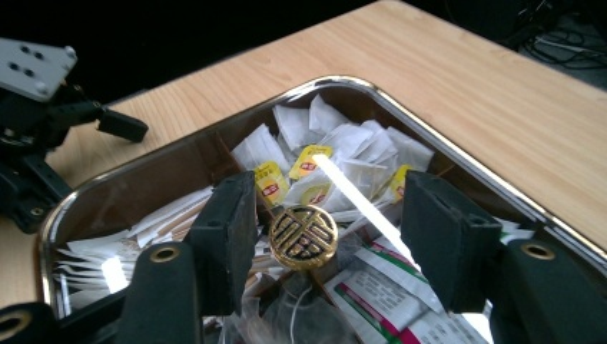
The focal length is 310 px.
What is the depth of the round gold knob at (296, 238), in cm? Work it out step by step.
Real size ≈ 3.3 cm
Edges: (269, 242), (337, 232)
Apparent size = √((337 − 269)² + (242 − 232)²) = 69 px
Distance = focal length × real size / apparent size = 310 × 3.3 / 69 = 14.8 cm
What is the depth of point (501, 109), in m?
0.32
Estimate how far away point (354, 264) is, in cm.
20.5
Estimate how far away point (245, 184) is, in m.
0.10
